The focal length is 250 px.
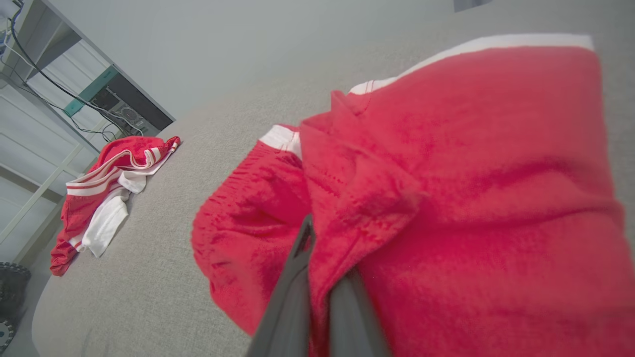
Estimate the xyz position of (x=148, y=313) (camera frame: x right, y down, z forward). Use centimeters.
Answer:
(-14.1, 11.5, 20.1)

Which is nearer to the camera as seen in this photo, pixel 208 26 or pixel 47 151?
pixel 208 26

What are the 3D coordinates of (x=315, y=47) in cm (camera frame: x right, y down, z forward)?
(0.0, -30.8, 57.6)

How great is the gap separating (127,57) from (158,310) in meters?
0.802

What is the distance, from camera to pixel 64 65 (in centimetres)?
160.8

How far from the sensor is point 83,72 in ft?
5.593

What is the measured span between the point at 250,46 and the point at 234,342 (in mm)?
651

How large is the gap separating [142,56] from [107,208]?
59.0 centimetres

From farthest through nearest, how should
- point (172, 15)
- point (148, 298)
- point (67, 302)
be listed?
point (172, 15), point (67, 302), point (148, 298)

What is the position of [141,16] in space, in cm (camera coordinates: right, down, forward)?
(-45.0, -41.6, 60.7)

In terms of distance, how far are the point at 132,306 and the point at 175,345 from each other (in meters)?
0.082

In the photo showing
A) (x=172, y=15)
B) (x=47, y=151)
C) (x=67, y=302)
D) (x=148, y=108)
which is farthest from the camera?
(x=47, y=151)

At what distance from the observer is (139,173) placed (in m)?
0.346

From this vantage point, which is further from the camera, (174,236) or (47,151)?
(47,151)

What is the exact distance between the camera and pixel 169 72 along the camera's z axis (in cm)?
71.6

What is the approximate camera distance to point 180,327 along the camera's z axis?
17.7 centimetres

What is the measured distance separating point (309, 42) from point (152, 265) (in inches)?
21.47

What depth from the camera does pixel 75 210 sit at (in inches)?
11.55

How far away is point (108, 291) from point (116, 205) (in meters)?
0.112

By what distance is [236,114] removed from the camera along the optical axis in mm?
338

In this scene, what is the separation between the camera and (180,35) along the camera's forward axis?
63.1 cm

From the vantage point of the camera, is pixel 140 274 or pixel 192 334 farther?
pixel 140 274

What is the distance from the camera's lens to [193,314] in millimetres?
177
